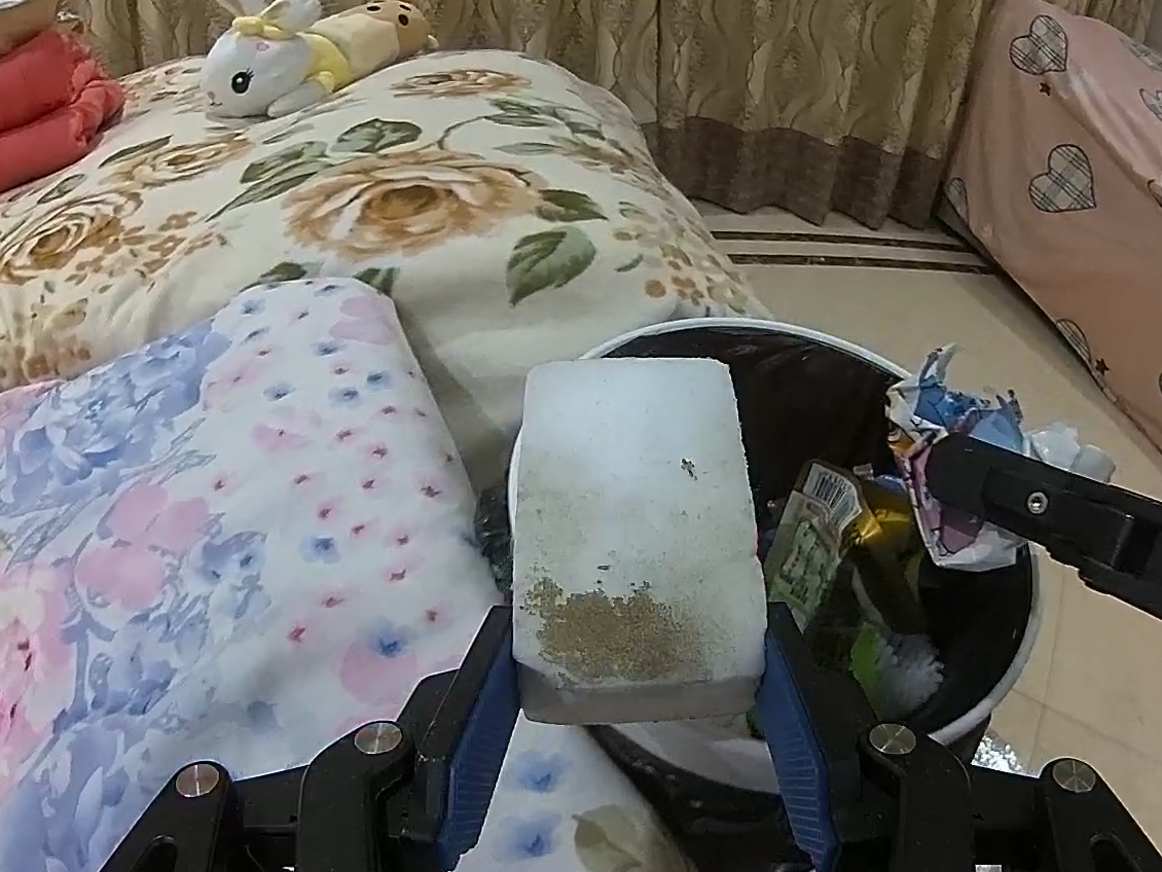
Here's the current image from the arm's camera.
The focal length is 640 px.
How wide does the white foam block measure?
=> approximately 4.6 centimeters
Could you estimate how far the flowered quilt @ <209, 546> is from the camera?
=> approximately 21.5 centimeters
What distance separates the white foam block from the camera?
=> approximately 11.5 centimeters
